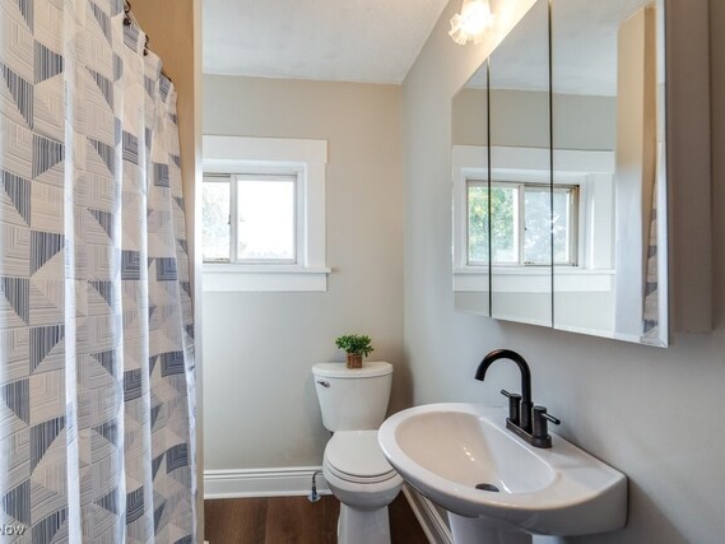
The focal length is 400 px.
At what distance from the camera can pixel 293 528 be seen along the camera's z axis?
195 cm

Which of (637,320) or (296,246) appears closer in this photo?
(637,320)

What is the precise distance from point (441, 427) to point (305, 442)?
4.27 feet

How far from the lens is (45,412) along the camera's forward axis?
0.60 metres

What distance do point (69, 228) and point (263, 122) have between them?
1763 millimetres

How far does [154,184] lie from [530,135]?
43.2 inches

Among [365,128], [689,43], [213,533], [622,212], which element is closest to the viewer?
[689,43]

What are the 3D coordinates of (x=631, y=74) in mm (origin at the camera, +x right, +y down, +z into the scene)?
(503, -369, 748)

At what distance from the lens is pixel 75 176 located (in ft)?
2.53

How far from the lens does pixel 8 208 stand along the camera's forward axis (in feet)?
1.85

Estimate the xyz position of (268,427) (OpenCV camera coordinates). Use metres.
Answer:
(-0.53, 0.88, 2.26)

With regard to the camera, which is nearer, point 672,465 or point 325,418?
point 672,465

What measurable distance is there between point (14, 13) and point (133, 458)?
0.91 m

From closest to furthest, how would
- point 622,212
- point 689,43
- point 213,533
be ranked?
point 689,43 < point 622,212 < point 213,533

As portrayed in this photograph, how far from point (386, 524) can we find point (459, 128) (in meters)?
1.62

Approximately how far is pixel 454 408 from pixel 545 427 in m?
0.33

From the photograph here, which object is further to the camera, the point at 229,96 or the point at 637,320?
the point at 229,96

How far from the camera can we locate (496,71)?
4.08 ft

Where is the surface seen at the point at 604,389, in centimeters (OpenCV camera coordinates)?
(52, 25, 86)

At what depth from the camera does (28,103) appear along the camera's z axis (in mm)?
597

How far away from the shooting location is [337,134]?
232 cm

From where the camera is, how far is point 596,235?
87 cm

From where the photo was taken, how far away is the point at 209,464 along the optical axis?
7.32ft
